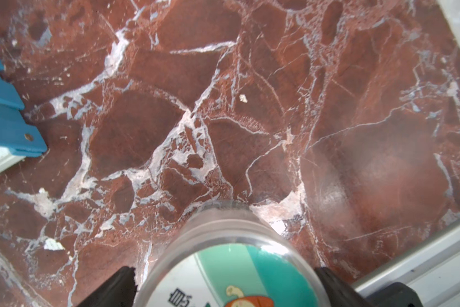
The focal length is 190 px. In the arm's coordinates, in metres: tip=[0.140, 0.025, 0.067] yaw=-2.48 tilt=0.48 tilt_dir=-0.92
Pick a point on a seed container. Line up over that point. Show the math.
Seed container: pixel (230, 288)
Spot straight below the gripper: (224, 274)
Error right in the image ≈ 0.002 m
Error up in the image ≈ 0.009 m, ignoring height (the point only appears below the landing spot because of the viewpoint)
Image right, in the arm's axes = (cos(yaw), sin(yaw)) = (cos(-2.48), sin(-2.48)) = (-0.789, -0.614)
Image up, in the arm's axes = (-sin(yaw), cos(yaw)) = (0.614, -0.789)
Move = error right · image right + error up · image up = 0.002 · (-0.789, -0.614) + 0.009 · (0.614, -0.789) = (0.004, -0.008) m
Target = tip + move = (0.140, 0.025) + (0.004, -0.008) = (0.144, 0.017) m
Distance to move = √(0.004² + (-0.008)²) = 0.009 m
Lined up before the move (within 0.02 m)? 0.009 < 0.02, so yes
